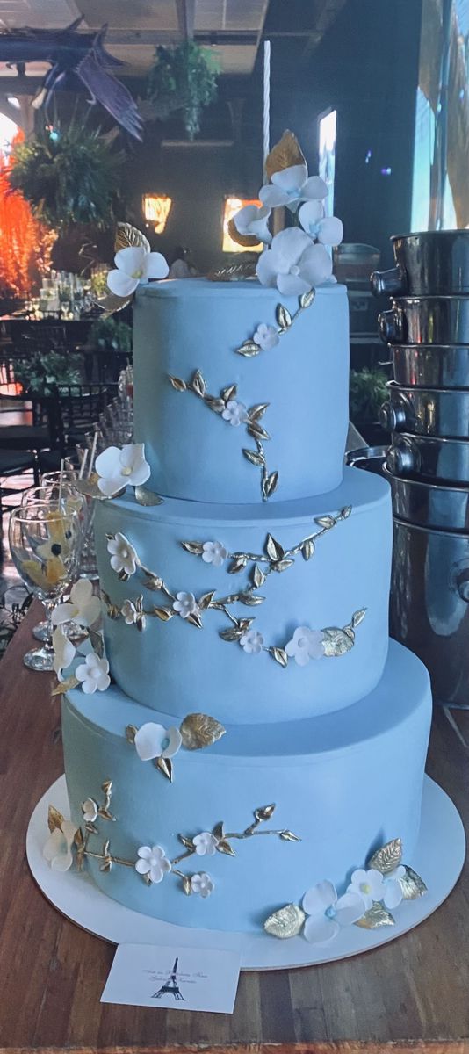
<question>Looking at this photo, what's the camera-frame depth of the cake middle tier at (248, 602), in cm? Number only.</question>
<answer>84.7</answer>
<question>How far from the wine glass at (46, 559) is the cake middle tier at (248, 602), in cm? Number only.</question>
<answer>47.0</answer>
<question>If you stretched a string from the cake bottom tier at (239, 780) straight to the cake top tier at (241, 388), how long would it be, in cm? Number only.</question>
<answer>26.9</answer>
